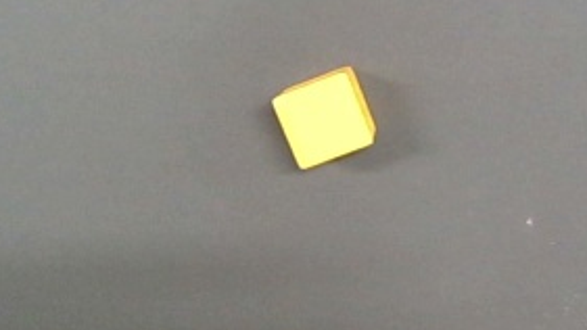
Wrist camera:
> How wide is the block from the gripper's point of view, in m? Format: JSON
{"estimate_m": 0.055}
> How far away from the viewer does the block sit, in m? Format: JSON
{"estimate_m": 0.515}
